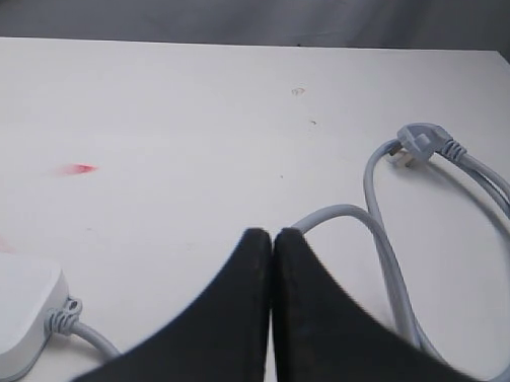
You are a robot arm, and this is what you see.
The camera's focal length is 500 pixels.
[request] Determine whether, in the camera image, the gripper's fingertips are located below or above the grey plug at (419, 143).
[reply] In the camera image, the gripper's fingertips are below the grey plug at (419, 143).
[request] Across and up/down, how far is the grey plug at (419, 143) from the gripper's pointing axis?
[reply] To line the gripper up with the grey plug at (419, 143) in its own frame, it should move 5 inches right and 3 inches down.
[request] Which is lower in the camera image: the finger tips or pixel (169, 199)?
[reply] In the camera image, the finger tips appear lower than pixel (169, 199).
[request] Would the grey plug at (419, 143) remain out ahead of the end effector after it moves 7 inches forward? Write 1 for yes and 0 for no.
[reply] 1
